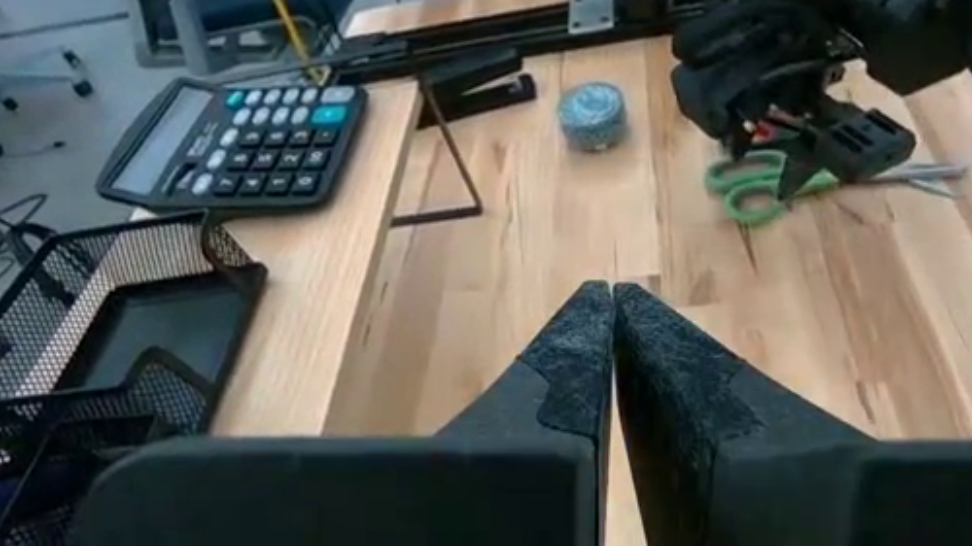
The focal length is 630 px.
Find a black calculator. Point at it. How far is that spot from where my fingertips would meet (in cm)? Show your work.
Where the fingertips would meet: at (615, 313), depth ~ 11.0 cm
Black calculator: at (226, 148), depth ~ 41.8 cm
Ahead = object depth - fingertip depth = 41.8 - 11.0 = 30.8 cm
Right of the fingertips ~ -23.0 cm
Down from the fingertips ~ -5.5 cm
Distance = sqrt(ahead**2 + right**2 + down**2) = sqrt(30.8**2 + (-23.0)**2 + (-5.5)**2) = 38.8 cm
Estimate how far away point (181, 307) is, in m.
0.359
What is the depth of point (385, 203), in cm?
39.2
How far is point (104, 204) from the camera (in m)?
2.035
